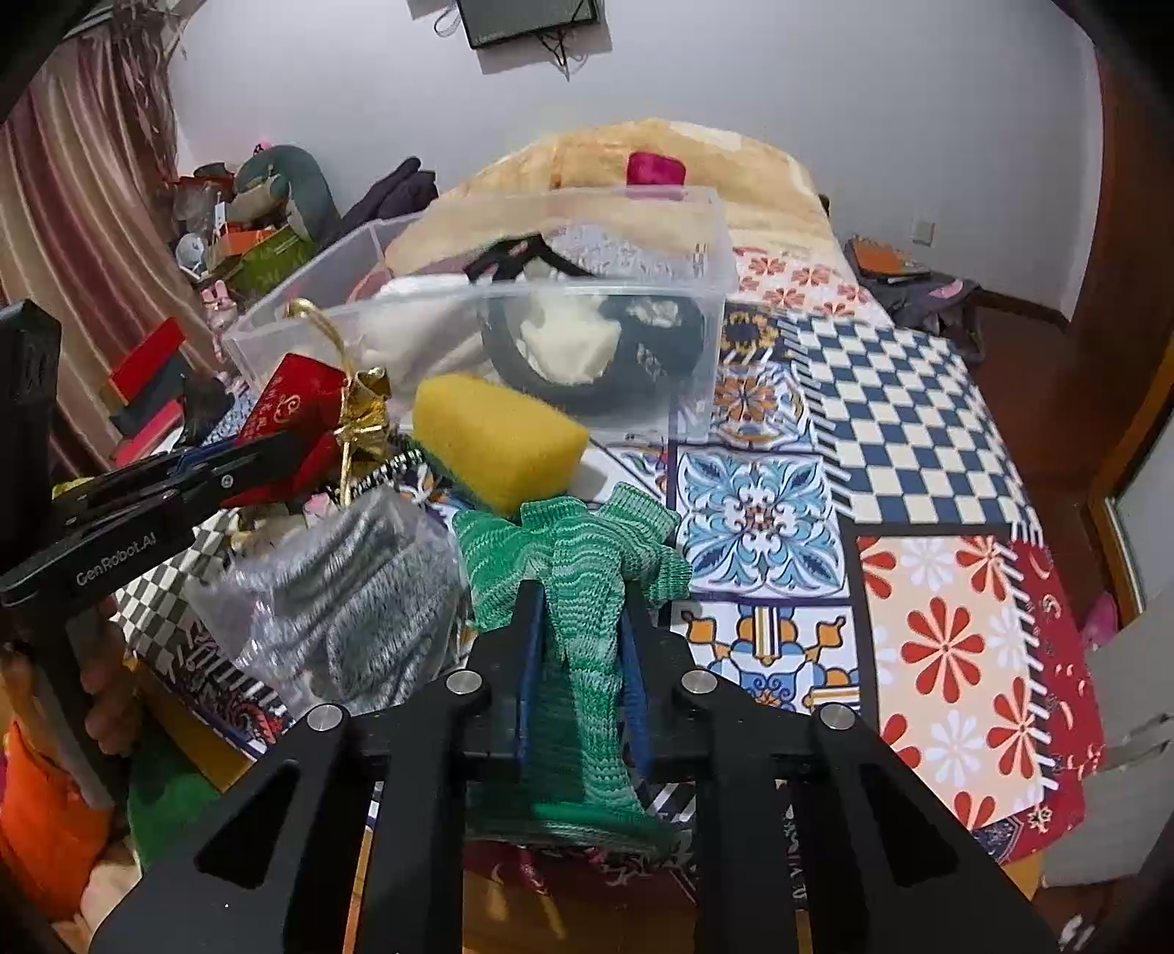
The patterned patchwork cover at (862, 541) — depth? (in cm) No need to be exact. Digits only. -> 15
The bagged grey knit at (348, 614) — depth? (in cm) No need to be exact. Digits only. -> 10
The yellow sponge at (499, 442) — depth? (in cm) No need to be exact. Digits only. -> 15
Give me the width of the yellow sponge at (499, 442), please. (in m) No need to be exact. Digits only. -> 0.04
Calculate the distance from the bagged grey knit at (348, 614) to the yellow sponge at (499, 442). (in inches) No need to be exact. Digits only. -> 3
